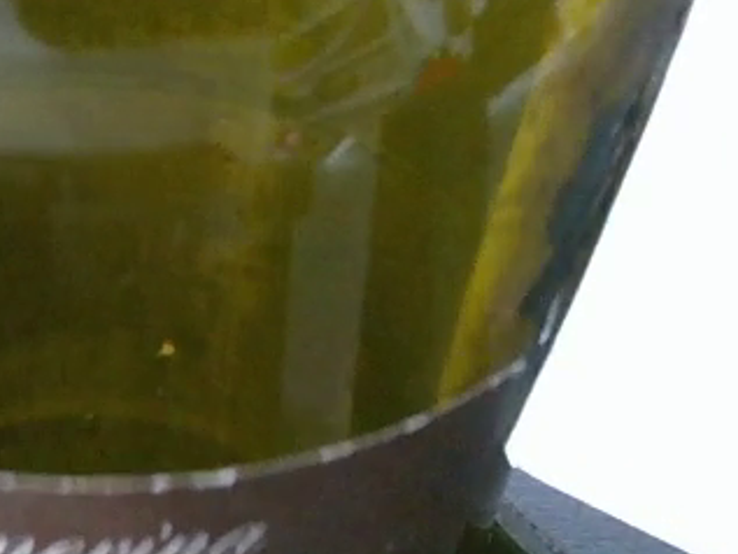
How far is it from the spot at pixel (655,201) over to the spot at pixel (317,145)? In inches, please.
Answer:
17.7
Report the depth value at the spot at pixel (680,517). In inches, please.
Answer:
15.9
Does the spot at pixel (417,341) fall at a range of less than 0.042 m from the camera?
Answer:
nope
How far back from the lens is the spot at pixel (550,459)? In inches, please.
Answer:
16.5
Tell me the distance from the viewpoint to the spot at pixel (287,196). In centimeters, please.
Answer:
6.1
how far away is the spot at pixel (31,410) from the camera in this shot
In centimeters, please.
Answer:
6.2
